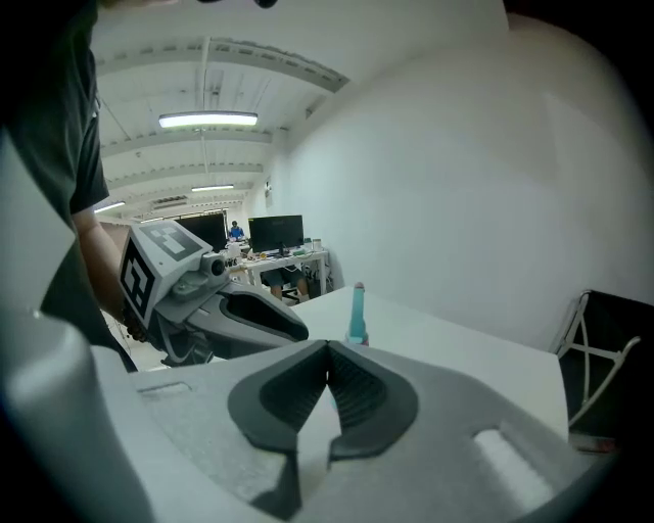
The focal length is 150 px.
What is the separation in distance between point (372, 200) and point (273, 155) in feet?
6.743

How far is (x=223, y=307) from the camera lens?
0.414ft

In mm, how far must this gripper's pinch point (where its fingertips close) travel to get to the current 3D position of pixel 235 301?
117

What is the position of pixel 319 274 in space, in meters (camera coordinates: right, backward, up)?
(-0.102, -1.761, -0.138)

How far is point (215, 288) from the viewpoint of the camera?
0.141 m

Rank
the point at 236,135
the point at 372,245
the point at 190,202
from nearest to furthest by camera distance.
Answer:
the point at 372,245 < the point at 236,135 < the point at 190,202

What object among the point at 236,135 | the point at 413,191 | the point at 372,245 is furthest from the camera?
the point at 236,135

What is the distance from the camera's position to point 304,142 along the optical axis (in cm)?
182.6

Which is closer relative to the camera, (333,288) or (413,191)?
(413,191)

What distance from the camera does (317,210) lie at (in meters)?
1.890

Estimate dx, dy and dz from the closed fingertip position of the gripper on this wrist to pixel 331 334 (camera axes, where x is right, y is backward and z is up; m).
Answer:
(0.016, -0.279, -0.137)

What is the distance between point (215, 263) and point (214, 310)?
5.4cm

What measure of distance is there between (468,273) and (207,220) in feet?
6.750

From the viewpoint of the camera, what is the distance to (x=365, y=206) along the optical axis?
4.347ft

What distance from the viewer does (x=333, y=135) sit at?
55.30 inches

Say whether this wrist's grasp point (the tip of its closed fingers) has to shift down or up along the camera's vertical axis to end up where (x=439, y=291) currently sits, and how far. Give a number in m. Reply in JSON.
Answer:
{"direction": "down", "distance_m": 0.155}

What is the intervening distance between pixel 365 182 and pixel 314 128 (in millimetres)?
1159

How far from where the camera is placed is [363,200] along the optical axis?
1.328m

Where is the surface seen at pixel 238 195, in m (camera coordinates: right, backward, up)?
(-2.803, -4.262, 2.085)

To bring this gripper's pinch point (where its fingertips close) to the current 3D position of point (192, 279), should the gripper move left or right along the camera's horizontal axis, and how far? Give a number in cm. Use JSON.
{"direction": "left", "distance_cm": 12.1}

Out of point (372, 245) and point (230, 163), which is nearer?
point (372, 245)

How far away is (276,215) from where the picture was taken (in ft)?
8.288

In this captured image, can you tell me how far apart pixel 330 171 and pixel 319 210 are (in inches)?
19.20

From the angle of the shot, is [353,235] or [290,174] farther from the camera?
[290,174]

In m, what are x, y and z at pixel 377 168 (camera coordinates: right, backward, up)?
(0.406, -1.138, 0.777)

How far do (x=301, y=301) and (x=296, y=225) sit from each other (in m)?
0.980

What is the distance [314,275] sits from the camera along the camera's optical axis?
185.1 cm
